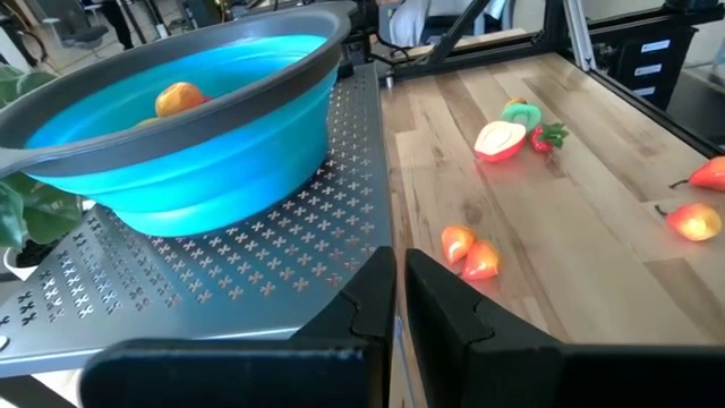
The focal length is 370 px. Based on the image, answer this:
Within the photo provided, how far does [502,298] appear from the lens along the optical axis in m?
0.299

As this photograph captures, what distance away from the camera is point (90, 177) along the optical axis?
0.150 meters

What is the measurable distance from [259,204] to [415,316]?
0.132m

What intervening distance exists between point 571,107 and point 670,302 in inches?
13.24

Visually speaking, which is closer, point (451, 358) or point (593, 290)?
point (451, 358)

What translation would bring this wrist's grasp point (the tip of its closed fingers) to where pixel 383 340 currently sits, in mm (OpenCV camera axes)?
(-7, 3, -49)

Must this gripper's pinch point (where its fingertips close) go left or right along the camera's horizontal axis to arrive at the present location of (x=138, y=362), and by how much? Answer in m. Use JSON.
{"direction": "left", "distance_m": 0.032}

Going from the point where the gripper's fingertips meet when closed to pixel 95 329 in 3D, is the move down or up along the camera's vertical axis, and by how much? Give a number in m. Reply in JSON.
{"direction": "down", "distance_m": 0.039}

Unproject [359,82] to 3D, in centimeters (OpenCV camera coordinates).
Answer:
(-0.6, -12.1, 35.6)

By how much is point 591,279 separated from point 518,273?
0.056 meters

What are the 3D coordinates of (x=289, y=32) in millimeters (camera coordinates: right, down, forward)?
(-57, -131, 274)

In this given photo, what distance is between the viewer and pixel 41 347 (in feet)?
0.552

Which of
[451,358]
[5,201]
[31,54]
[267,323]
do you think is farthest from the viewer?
[31,54]

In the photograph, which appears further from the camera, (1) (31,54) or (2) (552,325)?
(1) (31,54)

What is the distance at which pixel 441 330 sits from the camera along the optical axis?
71 millimetres

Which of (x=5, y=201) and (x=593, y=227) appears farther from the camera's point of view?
(x=593, y=227)

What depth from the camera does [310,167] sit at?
0.698 ft

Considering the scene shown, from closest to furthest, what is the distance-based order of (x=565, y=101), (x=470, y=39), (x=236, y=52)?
1. (x=236, y=52)
2. (x=565, y=101)
3. (x=470, y=39)

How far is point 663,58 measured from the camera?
27.58 inches

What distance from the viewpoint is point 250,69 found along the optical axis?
28.9 cm

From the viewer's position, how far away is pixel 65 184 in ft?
0.515

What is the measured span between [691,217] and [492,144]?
0.653 feet

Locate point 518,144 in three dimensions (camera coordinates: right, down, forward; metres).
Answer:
(0.178, -0.073, 0.426)

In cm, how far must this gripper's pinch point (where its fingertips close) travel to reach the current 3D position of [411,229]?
27.6

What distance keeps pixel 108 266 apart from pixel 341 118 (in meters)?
0.190

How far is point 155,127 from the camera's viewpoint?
136 millimetres
